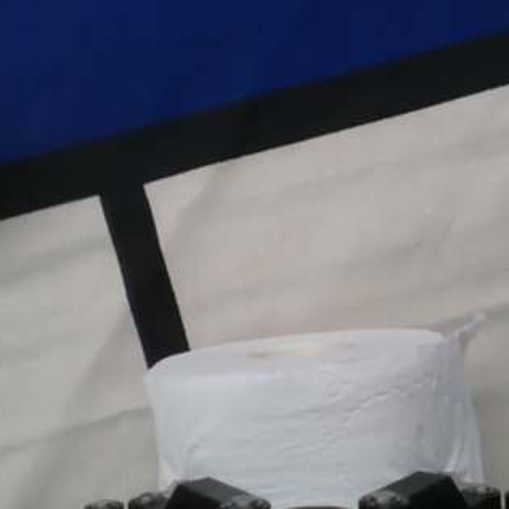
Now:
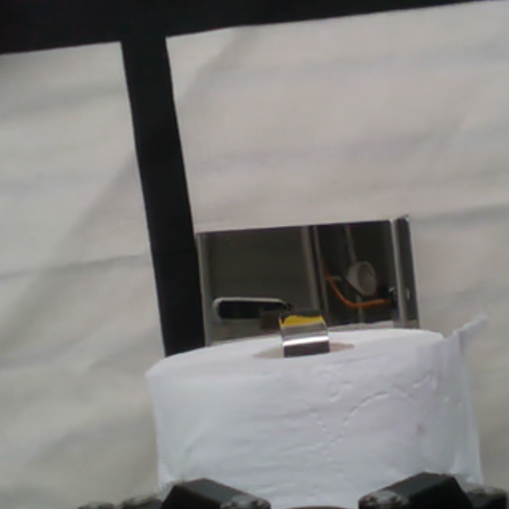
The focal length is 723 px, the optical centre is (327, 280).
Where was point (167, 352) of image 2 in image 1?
hidden
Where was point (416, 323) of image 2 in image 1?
hidden
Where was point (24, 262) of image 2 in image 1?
[33, 429]
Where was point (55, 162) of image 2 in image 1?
[50, 326]
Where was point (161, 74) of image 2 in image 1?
[143, 221]
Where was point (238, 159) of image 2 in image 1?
[232, 296]
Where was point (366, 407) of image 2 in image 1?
moved
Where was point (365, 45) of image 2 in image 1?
[345, 162]
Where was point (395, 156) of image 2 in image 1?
[390, 270]
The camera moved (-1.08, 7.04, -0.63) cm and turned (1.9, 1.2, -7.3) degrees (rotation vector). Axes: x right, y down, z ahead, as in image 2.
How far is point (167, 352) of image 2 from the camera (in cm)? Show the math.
In image 1: hidden, so can't triangulate
Depth ≈ 34.2 cm
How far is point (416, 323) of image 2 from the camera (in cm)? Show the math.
In image 1: hidden, so can't triangulate
Depth ≈ 34.9 cm
